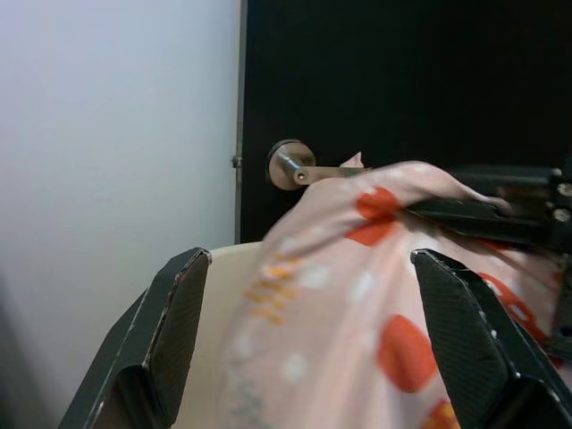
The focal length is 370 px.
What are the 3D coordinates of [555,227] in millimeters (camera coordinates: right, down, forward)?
(104, 6, 141)

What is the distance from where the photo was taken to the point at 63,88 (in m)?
0.451

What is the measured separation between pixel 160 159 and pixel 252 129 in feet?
0.508

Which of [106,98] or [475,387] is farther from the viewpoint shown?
[106,98]

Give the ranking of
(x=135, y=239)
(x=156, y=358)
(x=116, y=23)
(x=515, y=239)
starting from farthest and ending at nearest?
(x=135, y=239) > (x=116, y=23) > (x=515, y=239) > (x=156, y=358)

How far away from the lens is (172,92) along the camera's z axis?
49.2 centimetres

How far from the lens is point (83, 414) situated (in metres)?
0.061

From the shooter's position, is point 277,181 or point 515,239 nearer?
point 515,239

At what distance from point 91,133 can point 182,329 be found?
0.479 m

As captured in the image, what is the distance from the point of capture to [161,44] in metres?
0.464

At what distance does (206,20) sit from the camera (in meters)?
0.458

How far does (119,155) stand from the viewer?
20.00 inches

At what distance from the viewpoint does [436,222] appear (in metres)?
0.163

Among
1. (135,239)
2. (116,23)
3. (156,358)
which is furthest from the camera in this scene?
(135,239)

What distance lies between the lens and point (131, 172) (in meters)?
0.523

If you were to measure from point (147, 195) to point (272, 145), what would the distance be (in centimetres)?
20.8

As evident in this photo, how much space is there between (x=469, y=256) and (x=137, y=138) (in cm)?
46.5

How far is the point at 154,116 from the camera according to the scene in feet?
1.639

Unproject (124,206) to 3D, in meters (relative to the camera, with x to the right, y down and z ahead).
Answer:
(-0.236, -0.009, 0.541)

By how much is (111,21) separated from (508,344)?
51.1 centimetres

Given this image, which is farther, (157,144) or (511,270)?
(157,144)

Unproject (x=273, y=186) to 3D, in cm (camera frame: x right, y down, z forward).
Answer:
(-1.7, -3.6, 49.3)

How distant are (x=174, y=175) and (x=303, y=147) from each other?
0.199 metres
